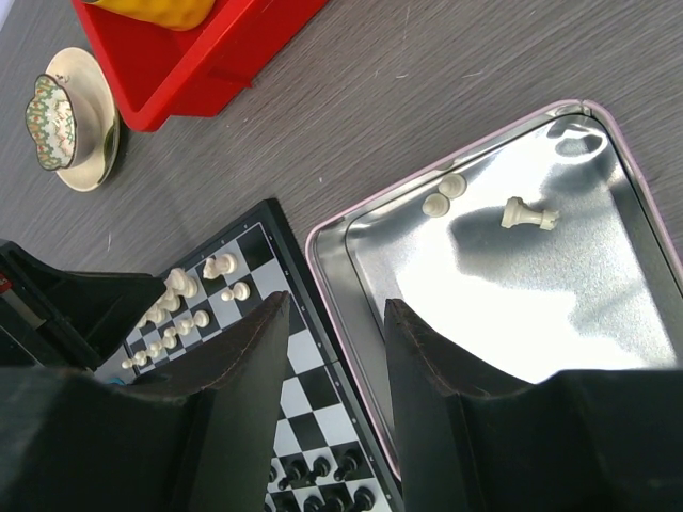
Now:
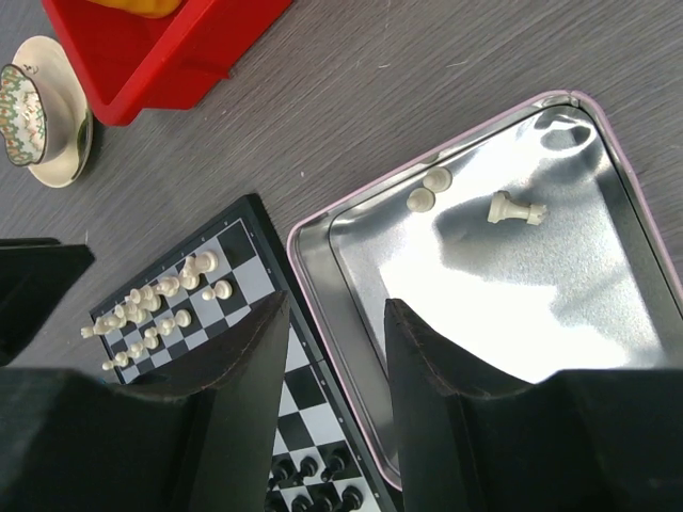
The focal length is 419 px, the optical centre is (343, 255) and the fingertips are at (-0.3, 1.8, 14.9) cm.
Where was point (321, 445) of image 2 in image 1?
[334, 445]
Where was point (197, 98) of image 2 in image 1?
[221, 106]
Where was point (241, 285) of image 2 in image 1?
[259, 287]
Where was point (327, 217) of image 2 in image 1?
[343, 221]
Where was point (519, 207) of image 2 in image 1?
[531, 212]
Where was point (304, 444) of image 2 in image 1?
[317, 444]
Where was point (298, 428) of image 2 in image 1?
[311, 428]
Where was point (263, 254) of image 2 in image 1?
[281, 257]
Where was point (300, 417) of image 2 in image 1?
[314, 417]
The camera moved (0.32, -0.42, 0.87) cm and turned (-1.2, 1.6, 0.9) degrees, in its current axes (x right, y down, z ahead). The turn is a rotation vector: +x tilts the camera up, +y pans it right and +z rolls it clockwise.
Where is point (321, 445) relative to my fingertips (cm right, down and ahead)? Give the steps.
Same point in image 1: (334, 445)
Lens distortion: small
Corrected for the turn = (334, 445) rotated by (1.2, -1.6, -0.9) degrees = (325, 435)
Shift in y = 435 - 445 = -10 px
Pixels from centre = 435 - 255 = 180 px
Depth = (focal length × move down - pixels from centre × move ahead) / shift = (419 × (-0.42) - 180 × 0.87) / (-10) = (-175.98 - 156.6) / (-10) = -332.58 / (-10) = 33.3 cm
Right of the camera = (x - centre x) × depth / focal length = (321 - 343) × 33.3 / 419 = -1.7 cm
Down from the camera = (y - centre y) × depth / focal length = (445 - 255) × 33.3 / 419 = 15.1 cm
From the fingertips = (right, down, depth) - fingertips = (-1.7, 15.1, 33.3) - (-0.3, 1.8, 14.9) = (-1.4, 13.3, 18.4) cm
Would closing now pinch that exact spot? no
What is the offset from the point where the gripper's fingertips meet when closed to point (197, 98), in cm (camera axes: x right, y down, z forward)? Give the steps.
Same point in image 1: (221, 106)
Lens distortion: small
Corrected for the turn = (221, 106) rotated by (1.2, -1.6, -0.9) degrees = (205, 97)
Shift in x = 205 - 197 = 8 px, too small to triangulate
Depth ≈ 34.1 cm
Right of the camera = (x - centre x) × depth / focal length = (197 - 343) × 34.1 / 419 = -11.9 cm
Down from the camera = (y - centre y) × depth / focal length = (98 - 255) × 34.1 / 419 = -12.8 cm
From the fingertips = (right, down, depth) - fingertips = (-11.9, -12.8, 34.1) - (-0.3, 1.8, 14.9) = (-11.6, -14.6, 19.2) cm
Would closing now pinch that exact spot? no
